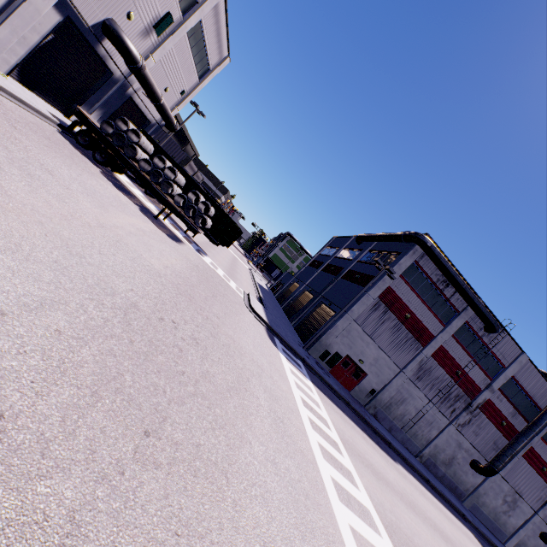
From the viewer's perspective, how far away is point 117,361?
15.4 ft

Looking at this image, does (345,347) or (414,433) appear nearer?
(345,347)

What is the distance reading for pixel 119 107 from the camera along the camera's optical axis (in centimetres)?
2177

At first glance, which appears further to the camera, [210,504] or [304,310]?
[304,310]

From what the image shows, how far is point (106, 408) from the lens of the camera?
379 centimetres

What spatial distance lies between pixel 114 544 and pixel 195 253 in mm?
17537

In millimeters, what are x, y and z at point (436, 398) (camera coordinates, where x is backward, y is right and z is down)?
(-26656, 15869, 12204)

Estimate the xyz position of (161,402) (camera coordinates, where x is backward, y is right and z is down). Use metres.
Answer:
(-4.76, -1.96, 2.24)

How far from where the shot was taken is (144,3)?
16.6 meters

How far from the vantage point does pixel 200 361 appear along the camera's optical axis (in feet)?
23.4

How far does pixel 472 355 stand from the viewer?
2659 centimetres

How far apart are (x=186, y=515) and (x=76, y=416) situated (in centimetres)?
188

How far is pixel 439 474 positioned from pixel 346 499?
28741 mm

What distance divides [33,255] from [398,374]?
27898 mm

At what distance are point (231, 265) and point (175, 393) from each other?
91.2 feet

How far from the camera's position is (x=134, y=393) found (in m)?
4.42

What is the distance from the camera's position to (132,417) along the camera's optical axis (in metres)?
4.02

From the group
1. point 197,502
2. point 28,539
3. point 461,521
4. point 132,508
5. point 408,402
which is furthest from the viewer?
point 408,402

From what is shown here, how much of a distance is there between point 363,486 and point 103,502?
31.9 feet

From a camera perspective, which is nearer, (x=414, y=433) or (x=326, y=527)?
(x=326, y=527)

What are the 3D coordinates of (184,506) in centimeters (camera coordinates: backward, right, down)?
(-358, -117, 305)

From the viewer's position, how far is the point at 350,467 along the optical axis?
10109 mm

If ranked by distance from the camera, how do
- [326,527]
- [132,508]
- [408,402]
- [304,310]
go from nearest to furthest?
[132,508] → [326,527] → [408,402] → [304,310]
